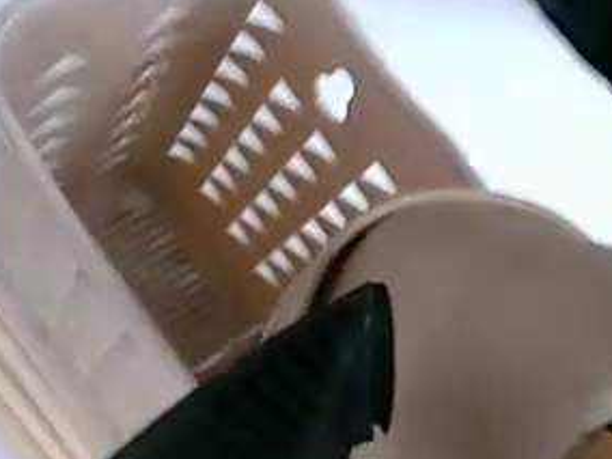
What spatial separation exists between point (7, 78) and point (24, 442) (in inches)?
5.77

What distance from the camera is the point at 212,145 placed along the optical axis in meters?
0.309

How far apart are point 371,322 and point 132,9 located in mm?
128

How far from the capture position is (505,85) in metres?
0.421

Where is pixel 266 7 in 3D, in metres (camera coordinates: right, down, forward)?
(-0.010, -0.056, 0.248)

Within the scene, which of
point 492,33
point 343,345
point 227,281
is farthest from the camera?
point 492,33

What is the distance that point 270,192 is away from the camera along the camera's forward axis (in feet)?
0.990

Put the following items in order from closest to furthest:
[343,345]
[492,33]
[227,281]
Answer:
[343,345]
[227,281]
[492,33]

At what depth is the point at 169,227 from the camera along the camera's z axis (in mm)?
350

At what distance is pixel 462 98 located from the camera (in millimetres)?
412

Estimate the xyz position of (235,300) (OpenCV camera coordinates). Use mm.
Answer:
(-24, 25, 347)

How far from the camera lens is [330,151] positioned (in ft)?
0.877

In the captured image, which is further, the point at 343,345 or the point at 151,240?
the point at 151,240

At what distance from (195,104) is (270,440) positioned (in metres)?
0.203

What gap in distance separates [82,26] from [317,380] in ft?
0.440

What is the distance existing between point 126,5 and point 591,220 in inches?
10.01

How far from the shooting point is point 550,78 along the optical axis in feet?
1.412

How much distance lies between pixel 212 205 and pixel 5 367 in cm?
8.1

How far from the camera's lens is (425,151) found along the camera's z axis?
0.786ft

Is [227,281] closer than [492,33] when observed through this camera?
Yes

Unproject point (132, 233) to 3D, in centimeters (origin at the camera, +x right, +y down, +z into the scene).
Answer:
(-5.9, 0.1, 34.4)

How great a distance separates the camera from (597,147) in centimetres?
42.8
